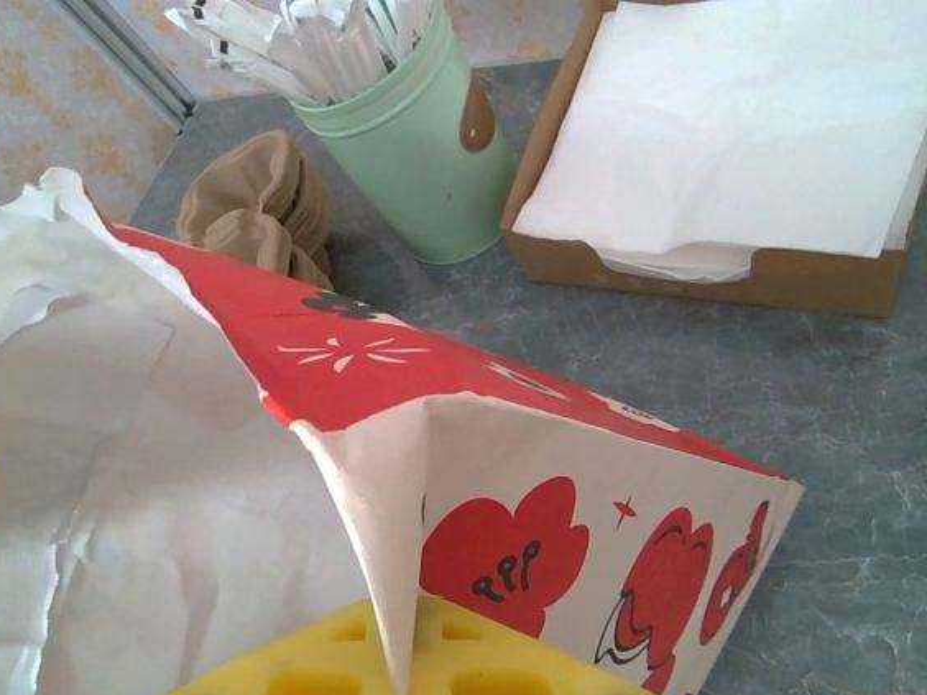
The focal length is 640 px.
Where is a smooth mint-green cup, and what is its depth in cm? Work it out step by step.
Location: (421, 143)
Opposite edges: (366, 194), (488, 105)
Size in the image = √((488 - 366)² + (194 - 105)²) = 151 px
Actual size ≈ 9.7 cm
Distance from the camera = focal length × actual size / size in the image = 640 × 9.7 / 151 = 41.1 cm
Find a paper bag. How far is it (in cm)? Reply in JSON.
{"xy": [165, 533], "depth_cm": 20.1}
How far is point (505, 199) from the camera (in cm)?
45.3
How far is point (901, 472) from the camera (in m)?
0.29
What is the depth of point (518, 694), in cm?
7.2
